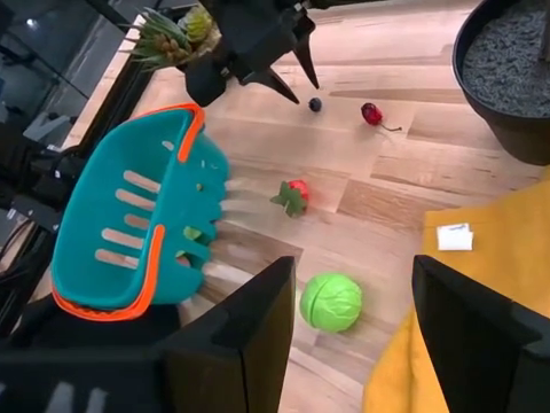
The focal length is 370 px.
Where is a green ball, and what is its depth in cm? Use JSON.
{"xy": [330, 301], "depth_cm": 29.8}
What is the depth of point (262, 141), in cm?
46.8
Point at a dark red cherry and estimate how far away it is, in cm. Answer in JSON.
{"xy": [372, 114], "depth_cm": 38.2}
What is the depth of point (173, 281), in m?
0.374
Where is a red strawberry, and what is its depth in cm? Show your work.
Position in the image: (291, 195)
Endpoints: (279, 187), (307, 205)
Span in pixels = √((307 − 279)² + (205 − 187)²) = 33 px
True span ≈ 3.3 cm
Distance = focal length × true span ÷ span in pixels = 370 × 3.3 ÷ 33 = 37.0 cm
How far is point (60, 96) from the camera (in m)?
2.901
